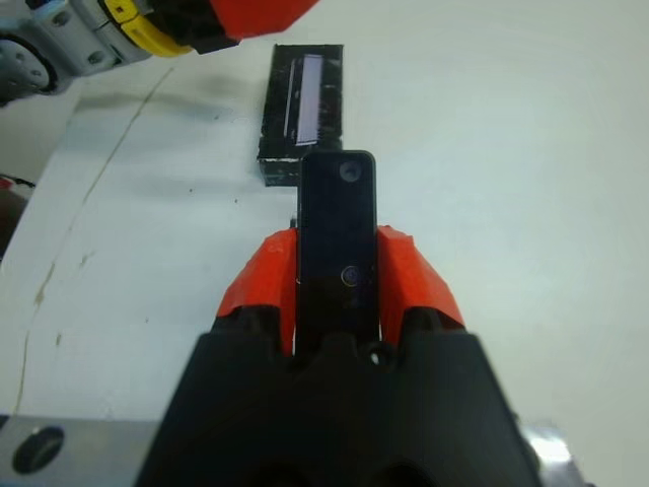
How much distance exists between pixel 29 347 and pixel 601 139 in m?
0.40

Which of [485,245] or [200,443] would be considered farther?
[485,245]

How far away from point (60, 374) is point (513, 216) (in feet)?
0.92

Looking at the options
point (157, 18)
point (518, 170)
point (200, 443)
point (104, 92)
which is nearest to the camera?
point (200, 443)

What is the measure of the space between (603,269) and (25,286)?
0.35m

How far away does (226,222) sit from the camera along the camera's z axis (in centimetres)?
19.6

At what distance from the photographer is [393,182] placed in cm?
20.5

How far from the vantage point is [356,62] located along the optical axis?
25.3 centimetres

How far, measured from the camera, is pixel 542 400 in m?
0.15

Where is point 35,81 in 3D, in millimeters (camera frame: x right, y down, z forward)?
(-186, -113, 180)

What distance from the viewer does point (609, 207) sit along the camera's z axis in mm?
194

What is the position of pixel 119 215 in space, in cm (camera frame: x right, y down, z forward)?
(-14.3, -3.1, 20.1)

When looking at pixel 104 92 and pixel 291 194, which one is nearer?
pixel 291 194

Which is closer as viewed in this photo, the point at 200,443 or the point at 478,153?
the point at 200,443

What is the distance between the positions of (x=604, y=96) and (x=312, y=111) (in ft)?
0.76

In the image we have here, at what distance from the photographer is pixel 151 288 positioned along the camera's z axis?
7.09 inches

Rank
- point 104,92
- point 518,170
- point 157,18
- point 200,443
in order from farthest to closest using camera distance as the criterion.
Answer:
point 104,92
point 518,170
point 157,18
point 200,443

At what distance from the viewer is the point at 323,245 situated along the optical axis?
108 mm

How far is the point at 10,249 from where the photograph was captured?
0.633 feet

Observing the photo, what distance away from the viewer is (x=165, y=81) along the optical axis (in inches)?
9.83

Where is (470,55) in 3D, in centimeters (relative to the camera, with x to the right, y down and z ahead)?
(11.5, -17.6, 25.4)

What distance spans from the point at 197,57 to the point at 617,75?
0.36 meters
